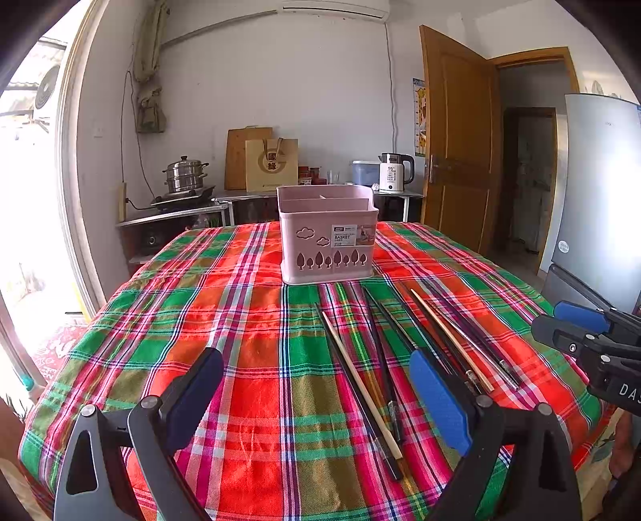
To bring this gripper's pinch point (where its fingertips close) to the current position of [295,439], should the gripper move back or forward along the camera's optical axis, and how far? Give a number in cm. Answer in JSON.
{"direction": "forward", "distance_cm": 2.6}

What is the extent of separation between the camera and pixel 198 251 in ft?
1.675

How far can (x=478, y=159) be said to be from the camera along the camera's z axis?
130.6 centimetres

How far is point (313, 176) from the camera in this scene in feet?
5.172

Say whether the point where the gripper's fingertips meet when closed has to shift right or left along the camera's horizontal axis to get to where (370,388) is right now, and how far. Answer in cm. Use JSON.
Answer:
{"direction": "right", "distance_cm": 4.7}

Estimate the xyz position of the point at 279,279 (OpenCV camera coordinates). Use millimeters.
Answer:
(-60, -1, 380)

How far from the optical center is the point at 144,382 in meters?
0.185

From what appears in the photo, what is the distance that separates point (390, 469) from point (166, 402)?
151 mm

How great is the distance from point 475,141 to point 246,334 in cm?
183.3

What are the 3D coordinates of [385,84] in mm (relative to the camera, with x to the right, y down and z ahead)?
(507, -1460, 1356)

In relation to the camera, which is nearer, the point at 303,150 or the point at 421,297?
the point at 421,297

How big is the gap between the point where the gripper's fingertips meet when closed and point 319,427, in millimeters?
86

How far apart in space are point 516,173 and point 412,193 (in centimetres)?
248.6

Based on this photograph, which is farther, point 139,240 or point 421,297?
point 139,240

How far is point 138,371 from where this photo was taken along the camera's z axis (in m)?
0.195

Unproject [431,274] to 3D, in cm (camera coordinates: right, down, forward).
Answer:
(19.7, -1.1, 39.4)

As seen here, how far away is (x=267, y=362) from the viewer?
0.229 meters

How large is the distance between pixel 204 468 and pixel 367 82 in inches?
80.32

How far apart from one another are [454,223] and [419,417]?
1652mm

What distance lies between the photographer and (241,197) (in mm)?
1194

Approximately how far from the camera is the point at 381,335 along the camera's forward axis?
266 mm

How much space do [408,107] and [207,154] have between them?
153.3 centimetres

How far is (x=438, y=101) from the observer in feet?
3.515

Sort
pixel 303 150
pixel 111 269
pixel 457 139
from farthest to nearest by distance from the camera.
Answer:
1. pixel 303 150
2. pixel 457 139
3. pixel 111 269

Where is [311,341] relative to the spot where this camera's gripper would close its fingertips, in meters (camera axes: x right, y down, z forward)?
(-0.006, 0.031, 0.127)

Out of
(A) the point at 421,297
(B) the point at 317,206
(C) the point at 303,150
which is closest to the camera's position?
(A) the point at 421,297

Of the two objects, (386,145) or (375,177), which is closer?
(375,177)
